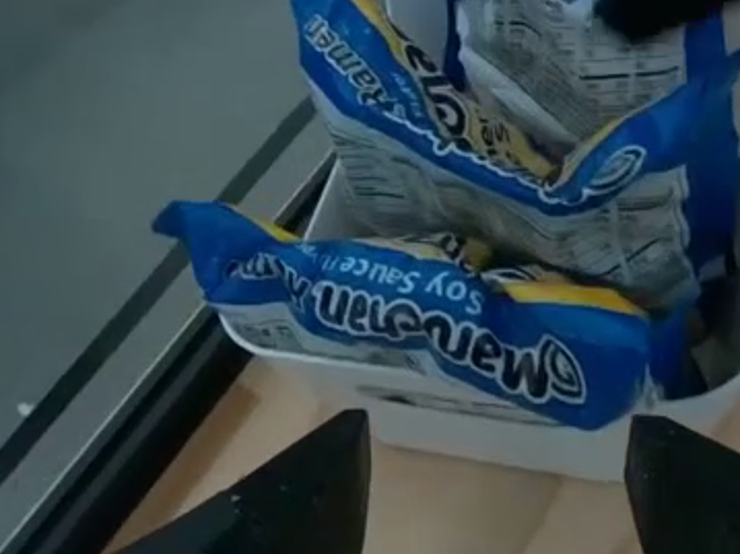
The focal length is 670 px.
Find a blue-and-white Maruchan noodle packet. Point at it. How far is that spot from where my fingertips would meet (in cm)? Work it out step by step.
Where the fingertips would meet: at (510, 446), depth: about 11.0 cm
Blue-and-white Maruchan noodle packet: at (532, 336), depth: about 12.7 cm
Ahead = object depth - fingertip depth = 12.7 - 11.0 = 1.7 cm
Right of the fingertips: about 0.6 cm
Down from the fingertips: about -1.8 cm
Distance = sqrt(ahead^2 + right^2 + down^2) = sqrt(1.7^2 + 0.6^2 + (-1.8)^2) = 2.5 cm
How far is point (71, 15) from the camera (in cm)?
214.5
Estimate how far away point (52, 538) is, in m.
0.232
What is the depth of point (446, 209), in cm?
17.3
